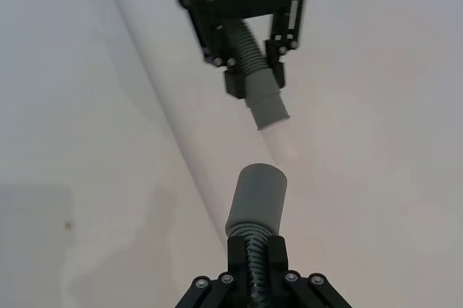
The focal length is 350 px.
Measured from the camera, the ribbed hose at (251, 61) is 20 cm away.
